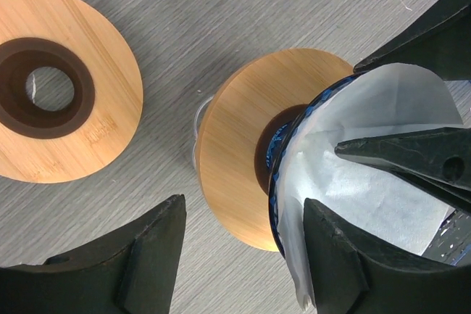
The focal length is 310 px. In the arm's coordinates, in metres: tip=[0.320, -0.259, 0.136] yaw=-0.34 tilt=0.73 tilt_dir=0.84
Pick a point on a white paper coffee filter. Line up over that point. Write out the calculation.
White paper coffee filter: pixel (396, 101)
Where the gripper would land: (243, 201)
Offset right in the picture ≈ 0.059 m
Offset up in the picture ≈ 0.047 m
Picture right, in the arm's axes = (cos(yaw), sin(yaw)) = (cos(-0.34), sin(-0.34)) = (0.943, -0.333)
Picture up, in the arm's axes = (-sin(yaw), cos(yaw)) = (0.333, 0.943)
Move = offset right × picture right + offset up × picture up = 0.059 × (0.943, -0.333) + 0.047 × (0.333, 0.943) = (0.071, 0.025) m
Goal = tip + move = (0.320, -0.259) + (0.071, 0.025) = (0.391, -0.234) m
Distance to move = √(0.071² + 0.025²) = 0.075 m
Lined up already (within 0.02 m)? 0.075 ≥ 0.02, so no
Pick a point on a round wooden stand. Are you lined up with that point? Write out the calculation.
Round wooden stand: pixel (264, 95)
Where the gripper would land: (243, 201)
Offset right in the picture ≈ 0.019 m
Offset up in the picture ≈ 0.050 m
Picture right, in the arm's axes = (cos(yaw), sin(yaw)) = (cos(-0.34), sin(-0.34)) = (0.943, -0.333)
Picture up, in the arm's axes = (-sin(yaw), cos(yaw)) = (0.333, 0.943)
Move = offset right × picture right + offset up × picture up = 0.019 × (0.943, -0.333) + 0.050 × (0.333, 0.943) = (0.035, 0.041) m
Goal = tip + move = (0.320, -0.259) + (0.035, 0.041) = (0.355, -0.218) m
Distance to move = √(0.035² + 0.041²) = 0.054 m
Lined up (within 0.02 m)? 0.054 ≥ 0.02, so no
